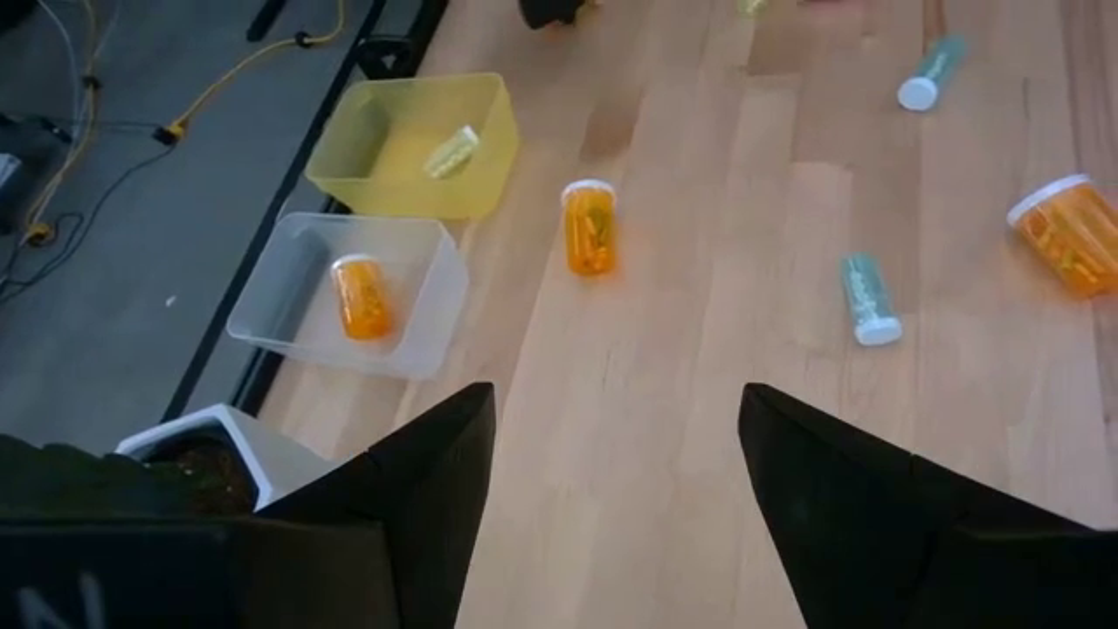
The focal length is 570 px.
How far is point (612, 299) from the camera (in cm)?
45.8
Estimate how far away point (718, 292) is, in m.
0.434
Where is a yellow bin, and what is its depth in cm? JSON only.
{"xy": [397, 116], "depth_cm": 61.0}
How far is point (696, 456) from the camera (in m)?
0.384
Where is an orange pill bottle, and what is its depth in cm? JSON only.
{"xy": [587, 194], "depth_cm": 46.6}
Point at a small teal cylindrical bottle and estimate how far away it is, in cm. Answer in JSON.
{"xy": [876, 317], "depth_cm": 37.2}
